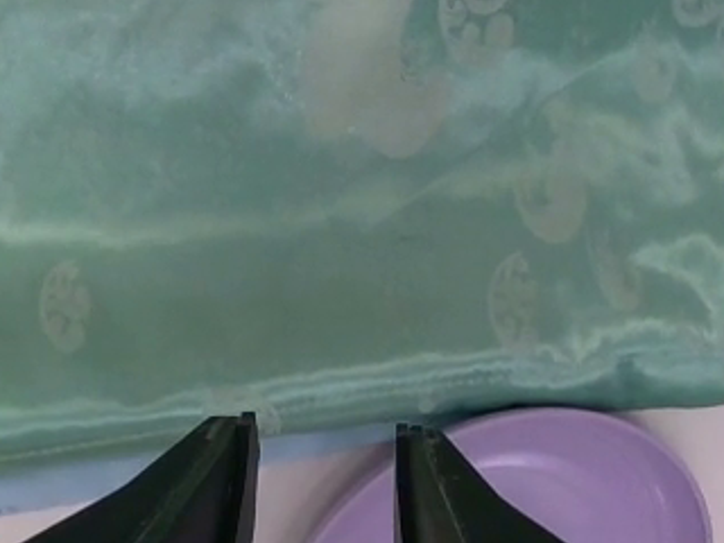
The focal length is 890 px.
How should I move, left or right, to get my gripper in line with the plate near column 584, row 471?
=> right
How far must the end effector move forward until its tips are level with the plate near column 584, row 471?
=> roughly 11.4 cm
